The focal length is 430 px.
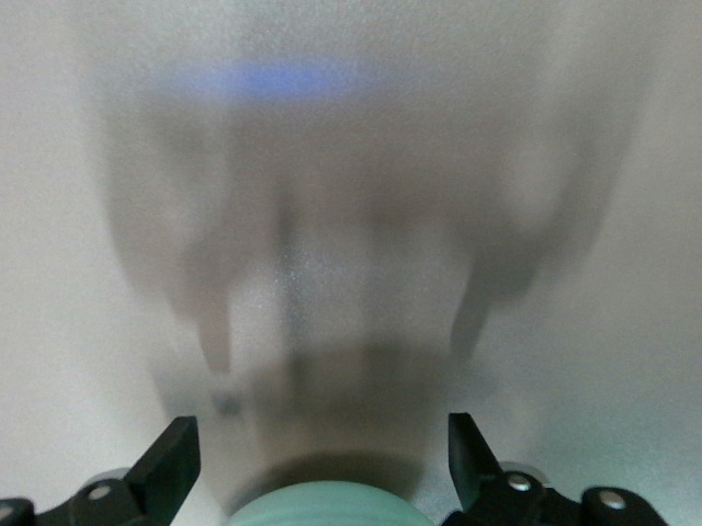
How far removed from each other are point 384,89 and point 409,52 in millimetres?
11

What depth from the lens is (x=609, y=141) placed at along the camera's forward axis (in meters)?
0.124

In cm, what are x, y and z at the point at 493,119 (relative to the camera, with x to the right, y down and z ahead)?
(4.0, -4.1, 12.0)

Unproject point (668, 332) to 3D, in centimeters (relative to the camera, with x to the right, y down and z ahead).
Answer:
(11.9, 2.6, 15.9)

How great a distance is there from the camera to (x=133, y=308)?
0.147 meters

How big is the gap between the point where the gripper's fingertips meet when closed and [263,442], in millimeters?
37

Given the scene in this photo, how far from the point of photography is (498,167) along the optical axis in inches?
5.01

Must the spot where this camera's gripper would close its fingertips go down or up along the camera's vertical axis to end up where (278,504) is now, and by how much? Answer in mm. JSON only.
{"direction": "down", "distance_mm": 35}

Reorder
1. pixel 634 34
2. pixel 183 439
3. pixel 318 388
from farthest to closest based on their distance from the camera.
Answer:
pixel 318 388, pixel 183 439, pixel 634 34

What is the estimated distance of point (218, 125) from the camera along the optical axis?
119mm

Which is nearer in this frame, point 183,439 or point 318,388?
point 183,439

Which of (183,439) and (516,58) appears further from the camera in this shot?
(183,439)

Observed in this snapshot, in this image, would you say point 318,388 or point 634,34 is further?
point 318,388

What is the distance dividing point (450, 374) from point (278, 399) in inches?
2.73

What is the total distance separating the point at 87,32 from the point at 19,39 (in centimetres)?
1.7

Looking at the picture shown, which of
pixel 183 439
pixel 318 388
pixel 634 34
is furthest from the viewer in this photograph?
pixel 318 388

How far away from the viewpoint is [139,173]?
0.408ft

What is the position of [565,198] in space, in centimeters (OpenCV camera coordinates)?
(6.7, -2.1, 13.3)

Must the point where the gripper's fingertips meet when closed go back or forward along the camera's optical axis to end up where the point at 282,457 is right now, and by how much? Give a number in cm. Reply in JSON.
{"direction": "forward", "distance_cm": 2.3}

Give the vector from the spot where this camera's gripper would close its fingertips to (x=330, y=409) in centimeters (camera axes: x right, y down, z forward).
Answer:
(0.1, -0.1, 1.0)

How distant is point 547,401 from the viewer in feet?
0.575

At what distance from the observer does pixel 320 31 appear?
10.8 centimetres

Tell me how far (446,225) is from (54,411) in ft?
0.558

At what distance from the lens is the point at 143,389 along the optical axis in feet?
0.542

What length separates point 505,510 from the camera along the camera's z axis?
0.307 feet

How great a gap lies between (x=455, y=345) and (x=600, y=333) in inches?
2.17

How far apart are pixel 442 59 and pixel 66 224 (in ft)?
0.401
